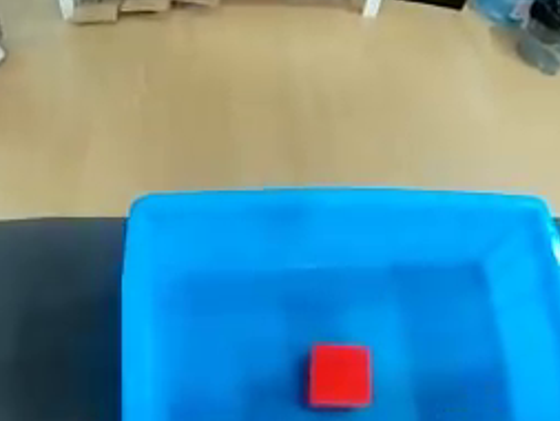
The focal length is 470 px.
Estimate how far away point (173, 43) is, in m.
1.343
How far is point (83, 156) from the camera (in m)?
1.154
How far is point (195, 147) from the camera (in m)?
1.185
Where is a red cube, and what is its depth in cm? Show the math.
Location: (341, 382)
Opposite edges: (308, 375), (368, 375)
Size in the image = 368 − 308 = 60 px
Physical size ≈ 3.0 cm
Depth = focal length × physical size ÷ size in the image = 470 × 3.0 ÷ 60 = 23.5 cm
